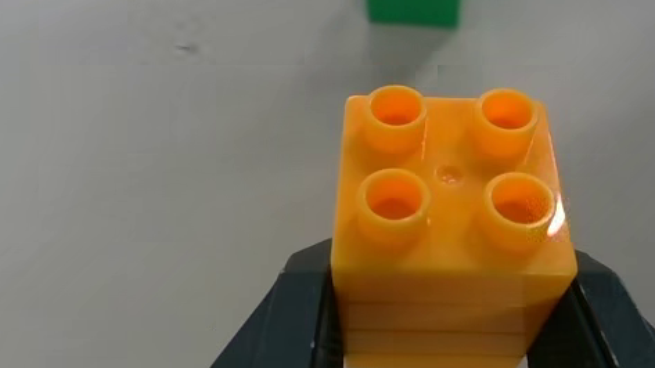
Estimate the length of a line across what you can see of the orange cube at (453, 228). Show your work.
Actual size ~ 3.2 cm
Opposite edges: (335, 226), (567, 231)
Apparent size = sqrt((567 - 335)**2 + (231 - 226)**2) = 232 px
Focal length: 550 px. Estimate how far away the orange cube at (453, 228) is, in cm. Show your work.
Depth = focal length * actual size / apparent size = 550 * 3.2 / 232 = 7.6 cm
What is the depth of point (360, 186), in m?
0.072
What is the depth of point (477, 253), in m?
0.073
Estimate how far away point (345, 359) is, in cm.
9.1
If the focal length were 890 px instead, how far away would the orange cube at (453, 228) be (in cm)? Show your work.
Depth = focal length * actual size / apparent size = 890 * 3.2 / 232 = 12.3 cm
